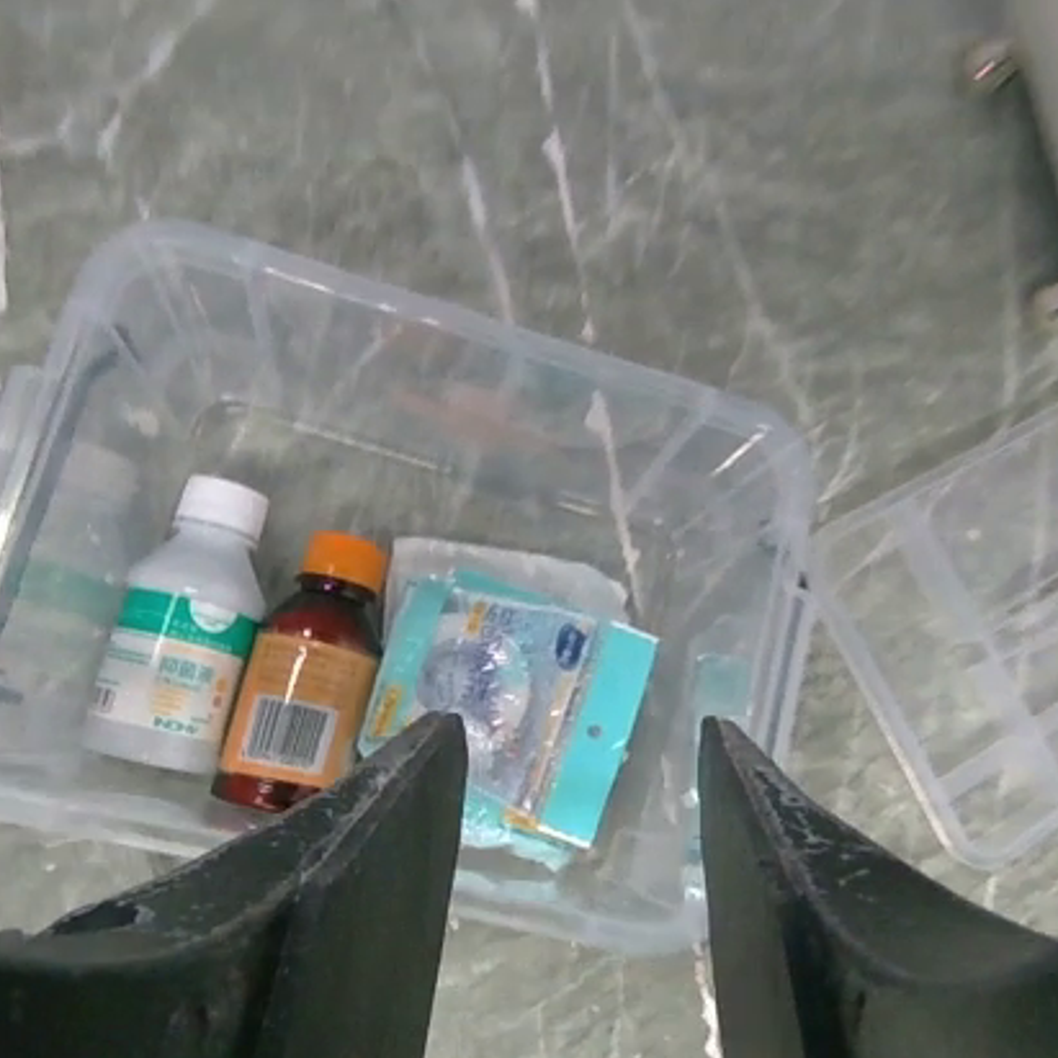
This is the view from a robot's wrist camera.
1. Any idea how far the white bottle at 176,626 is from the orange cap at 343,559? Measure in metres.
0.060 m
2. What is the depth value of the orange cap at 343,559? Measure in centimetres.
35.8 cm
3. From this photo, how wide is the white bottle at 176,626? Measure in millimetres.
44 mm
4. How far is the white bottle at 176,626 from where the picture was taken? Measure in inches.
13.0 in
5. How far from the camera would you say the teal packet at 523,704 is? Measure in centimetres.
35.9 cm
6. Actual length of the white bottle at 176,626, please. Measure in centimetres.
10.0 cm
